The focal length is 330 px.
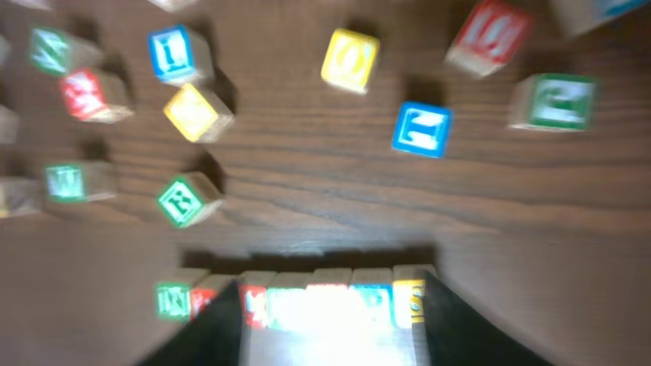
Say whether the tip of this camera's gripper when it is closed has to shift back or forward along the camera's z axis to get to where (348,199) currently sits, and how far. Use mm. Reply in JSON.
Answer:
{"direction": "forward", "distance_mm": 155}

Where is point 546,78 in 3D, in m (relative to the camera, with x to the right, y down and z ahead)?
(0.130, -0.059, 0.189)

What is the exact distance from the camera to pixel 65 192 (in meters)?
0.263

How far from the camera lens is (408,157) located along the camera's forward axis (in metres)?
0.238

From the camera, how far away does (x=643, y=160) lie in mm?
210

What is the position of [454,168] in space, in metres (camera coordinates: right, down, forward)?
(0.093, -0.009, 0.233)

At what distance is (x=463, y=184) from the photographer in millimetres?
233

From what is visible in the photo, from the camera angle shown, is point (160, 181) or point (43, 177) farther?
point (43, 177)

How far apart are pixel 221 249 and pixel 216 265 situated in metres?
0.015

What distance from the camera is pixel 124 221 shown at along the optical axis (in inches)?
11.44

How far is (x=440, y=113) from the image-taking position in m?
0.202

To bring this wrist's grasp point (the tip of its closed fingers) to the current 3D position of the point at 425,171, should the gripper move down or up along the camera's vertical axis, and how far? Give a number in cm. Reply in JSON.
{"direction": "up", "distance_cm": 4.2}

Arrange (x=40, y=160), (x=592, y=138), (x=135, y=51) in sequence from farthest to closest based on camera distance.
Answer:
(x=40, y=160) > (x=135, y=51) > (x=592, y=138)

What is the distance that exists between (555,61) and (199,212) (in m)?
0.266

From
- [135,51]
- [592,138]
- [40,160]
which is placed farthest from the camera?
[40,160]

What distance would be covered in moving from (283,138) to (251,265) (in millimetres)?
107

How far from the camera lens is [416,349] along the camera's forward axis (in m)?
0.251

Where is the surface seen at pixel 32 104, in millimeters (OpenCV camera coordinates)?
(-264, -70, 297)

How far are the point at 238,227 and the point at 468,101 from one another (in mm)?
198

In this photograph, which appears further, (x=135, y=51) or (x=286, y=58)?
(x=135, y=51)

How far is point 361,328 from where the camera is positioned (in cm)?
25.8

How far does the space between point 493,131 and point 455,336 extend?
0.621ft

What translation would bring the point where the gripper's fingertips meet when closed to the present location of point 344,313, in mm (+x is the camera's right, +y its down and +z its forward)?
(15, 57, 133)

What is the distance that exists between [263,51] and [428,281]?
0.217 m

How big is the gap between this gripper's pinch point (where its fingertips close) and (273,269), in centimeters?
18.1

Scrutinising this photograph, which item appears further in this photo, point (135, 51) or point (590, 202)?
point (135, 51)

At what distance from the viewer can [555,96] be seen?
0.189m
